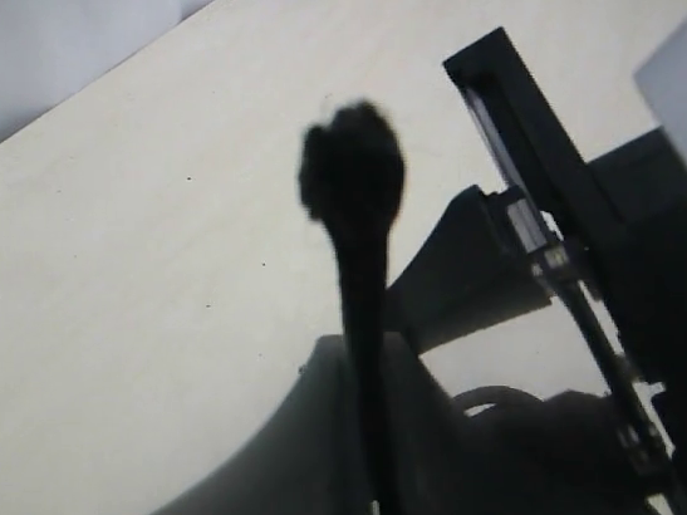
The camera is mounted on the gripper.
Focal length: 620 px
distance camera to the spot at pixel 92,187 (cm)	41.1
distance from the spot at pixel 122,318 to the spot at pixel 540,67 (cm)	42.7
farther of the spot at pixel 109,449 and the spot at pixel 245,57	spot at pixel 245,57
distance between the spot at pixel 92,187 and the spot at pixel 109,449 (cm)	18.8
range to the spot at pixel 122,318 (cm)	34.1
the spot at pixel 127,300 distance to camera (cm)	34.9
the spot at pixel 30,253 depth (from camera) (cm)	36.9
